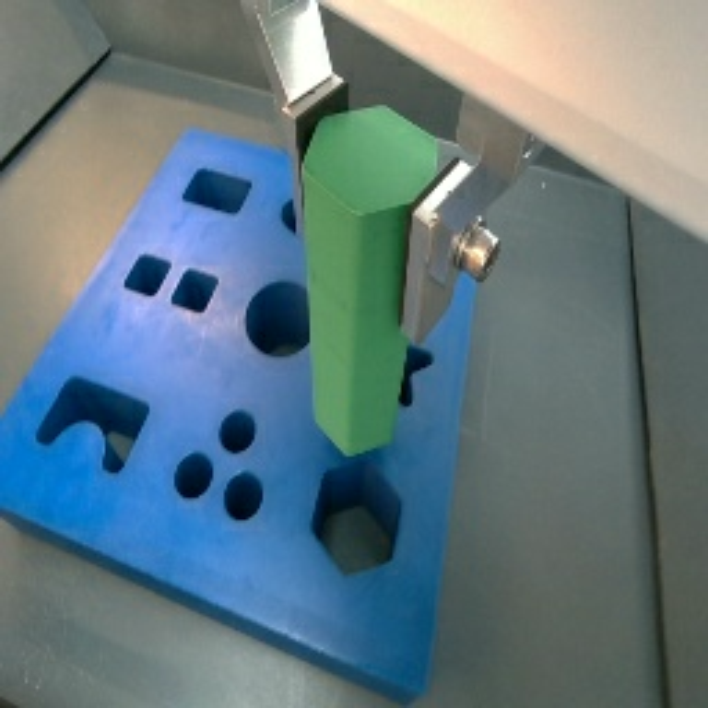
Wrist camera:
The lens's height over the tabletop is 251 mm.
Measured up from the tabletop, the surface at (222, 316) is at 50 mm.
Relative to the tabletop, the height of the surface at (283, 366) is 50 mm.
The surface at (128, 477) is 50 mm above the tabletop.
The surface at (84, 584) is 0 mm above the tabletop.
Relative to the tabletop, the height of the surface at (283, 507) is 50 mm.
